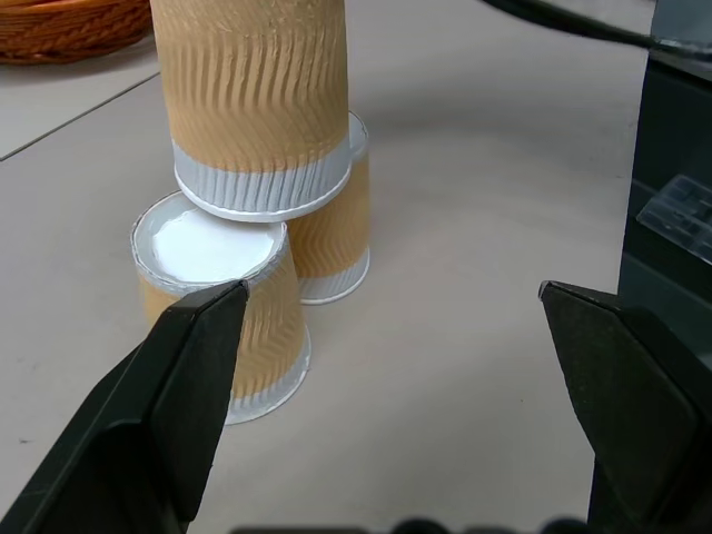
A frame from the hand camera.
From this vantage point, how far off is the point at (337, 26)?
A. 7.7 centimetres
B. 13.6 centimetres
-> B
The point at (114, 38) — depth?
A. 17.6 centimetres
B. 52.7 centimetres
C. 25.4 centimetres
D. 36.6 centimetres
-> D
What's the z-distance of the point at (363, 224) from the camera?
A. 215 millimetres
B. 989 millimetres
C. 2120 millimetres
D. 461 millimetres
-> A
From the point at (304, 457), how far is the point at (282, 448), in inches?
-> 0.4 inches
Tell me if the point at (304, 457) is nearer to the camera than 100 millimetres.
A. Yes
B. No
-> B
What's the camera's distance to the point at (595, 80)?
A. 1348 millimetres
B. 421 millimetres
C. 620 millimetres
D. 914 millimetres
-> B
